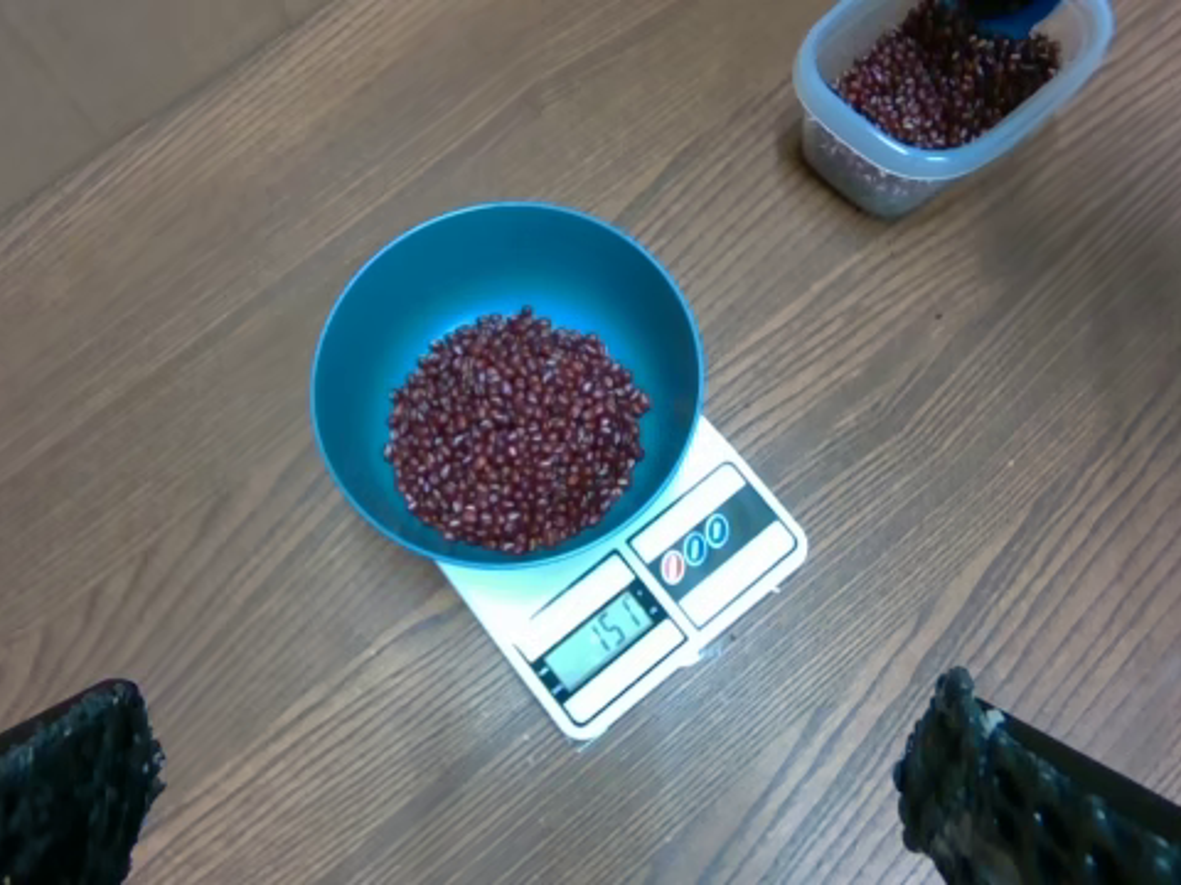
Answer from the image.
The width across the bowl @ x=500, y=256 works out to 16.7 cm.
The z-distance from the camera to the bowl @ x=500, y=256 is 39.0 cm.
The distance from the camera to the white scale @ x=604, y=618 is 38.7 cm.
